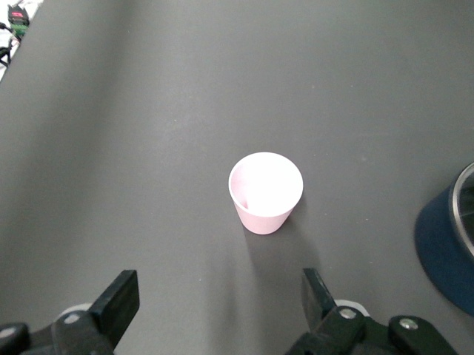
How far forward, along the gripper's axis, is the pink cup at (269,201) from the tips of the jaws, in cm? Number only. 20.5
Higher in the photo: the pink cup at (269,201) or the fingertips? the pink cup at (269,201)
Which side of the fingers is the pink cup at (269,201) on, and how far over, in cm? right: 4.8
